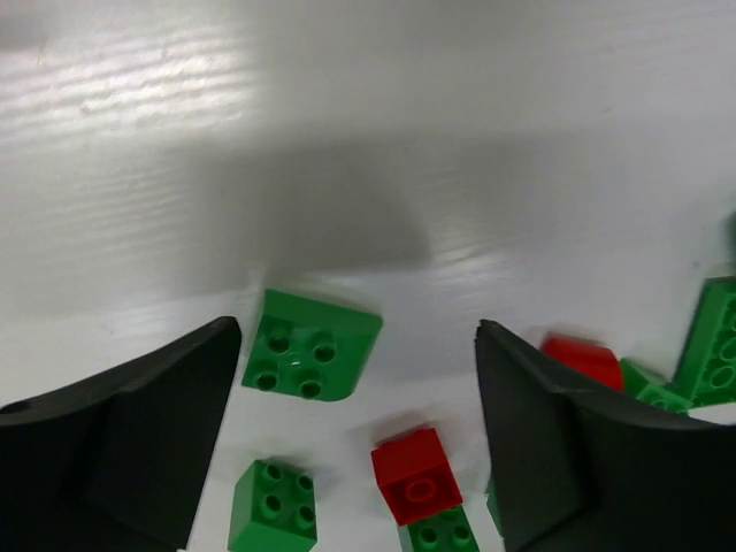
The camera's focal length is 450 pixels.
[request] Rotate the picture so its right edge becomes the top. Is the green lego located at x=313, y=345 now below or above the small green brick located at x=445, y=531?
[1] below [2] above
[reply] 1
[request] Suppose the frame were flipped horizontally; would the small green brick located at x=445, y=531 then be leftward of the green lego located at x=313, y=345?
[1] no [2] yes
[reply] 2
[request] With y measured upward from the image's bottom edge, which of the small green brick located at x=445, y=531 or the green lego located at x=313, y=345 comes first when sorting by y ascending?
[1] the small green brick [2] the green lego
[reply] 1
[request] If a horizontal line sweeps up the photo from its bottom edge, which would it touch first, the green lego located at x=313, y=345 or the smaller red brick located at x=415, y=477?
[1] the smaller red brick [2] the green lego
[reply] 1
